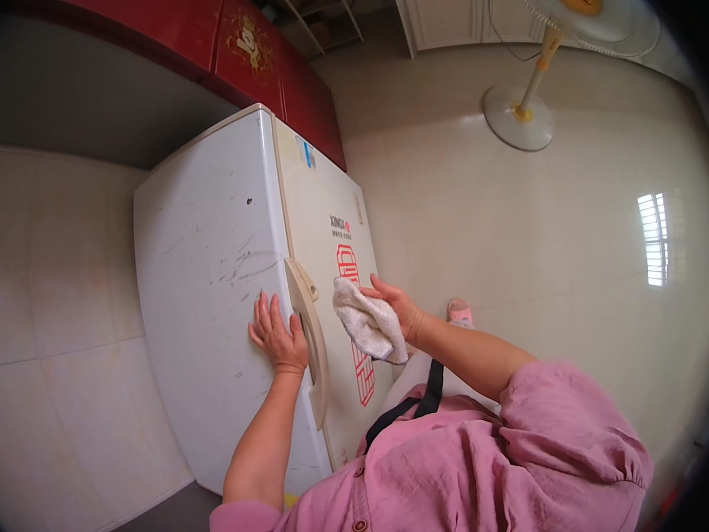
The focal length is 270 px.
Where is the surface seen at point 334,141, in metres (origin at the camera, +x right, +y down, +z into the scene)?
(-0.090, -0.617, 1.257)

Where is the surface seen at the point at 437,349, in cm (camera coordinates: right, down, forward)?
(12.7, 12.4, 38.6)

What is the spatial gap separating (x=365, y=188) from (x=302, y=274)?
3.096ft

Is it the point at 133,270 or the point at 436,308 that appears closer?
the point at 133,270

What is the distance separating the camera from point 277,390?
0.396m

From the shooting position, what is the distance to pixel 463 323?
43.13 inches

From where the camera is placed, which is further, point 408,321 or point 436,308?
point 436,308

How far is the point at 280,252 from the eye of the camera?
489 mm

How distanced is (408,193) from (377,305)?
956 mm

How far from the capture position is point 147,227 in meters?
0.597

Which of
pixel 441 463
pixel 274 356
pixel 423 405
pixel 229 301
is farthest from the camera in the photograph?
pixel 229 301

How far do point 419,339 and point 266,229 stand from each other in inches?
13.03

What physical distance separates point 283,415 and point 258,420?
0.131ft

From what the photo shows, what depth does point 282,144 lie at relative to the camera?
0.572 meters

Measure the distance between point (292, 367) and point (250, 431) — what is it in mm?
133

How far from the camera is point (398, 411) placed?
41.8 cm

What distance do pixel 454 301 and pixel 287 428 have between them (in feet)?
3.157

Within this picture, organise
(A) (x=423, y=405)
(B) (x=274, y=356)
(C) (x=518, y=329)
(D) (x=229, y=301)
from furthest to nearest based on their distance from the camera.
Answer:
1. (C) (x=518, y=329)
2. (D) (x=229, y=301)
3. (B) (x=274, y=356)
4. (A) (x=423, y=405)

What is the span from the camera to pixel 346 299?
438mm

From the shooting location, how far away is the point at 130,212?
2.140ft

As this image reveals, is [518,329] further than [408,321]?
Yes

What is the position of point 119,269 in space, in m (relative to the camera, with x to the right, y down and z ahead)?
(-0.721, 0.010, 0.609)

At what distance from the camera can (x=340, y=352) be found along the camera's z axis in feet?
2.290
